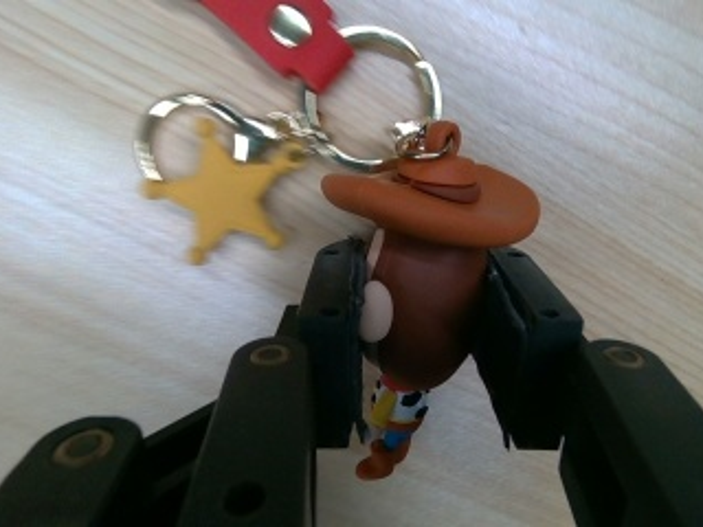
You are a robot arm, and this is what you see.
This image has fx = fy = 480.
Operator: How much more remote from the camera is the spot at pixel column 38, row 334 than the spot at pixel column 330, row 376?
A) 1.9 centimetres
B) 1.0 centimetres
C) 3.6 centimetres
D) 0.6 centimetres
Robot: C
Operator: Estimate the distance between the camera and the spot at pixel column 124, row 222.
A) 6.4 centimetres
B) 10.8 centimetres
Robot: B
Operator: Along the viewing direction, how far away is the spot at pixel column 286, row 121?
A) 43.2 centimetres
B) 10.3 centimetres
C) 21.1 centimetres
Robot: B
Operator: In this picture, how far from the camera is the spot at pixel column 453, row 503?
A) 62.9 centimetres
B) 21.4 centimetres
C) 12.5 centimetres
D) 36.7 centimetres
Robot: C
Operator: depth from camera for the spot at pixel column 271, row 185
A) 5.5 centimetres
B) 10.7 centimetres
Robot: B
Operator: At what distance from the camera does the spot at pixel column 381, row 157 appear?
A) 10.7 centimetres
B) 5.8 centimetres
Robot: A
